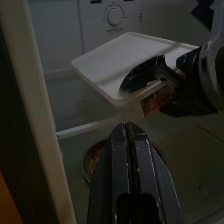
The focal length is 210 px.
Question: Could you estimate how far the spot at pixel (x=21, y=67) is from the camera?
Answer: 4.8 inches

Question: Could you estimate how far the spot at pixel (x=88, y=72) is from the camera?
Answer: 13.2 inches

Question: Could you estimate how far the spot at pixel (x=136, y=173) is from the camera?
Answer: 2.8 inches

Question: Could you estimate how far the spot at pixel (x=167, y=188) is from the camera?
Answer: 2.7 inches

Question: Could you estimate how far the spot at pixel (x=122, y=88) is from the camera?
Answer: 9.8 inches

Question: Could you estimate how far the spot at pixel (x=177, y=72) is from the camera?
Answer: 8.0 inches

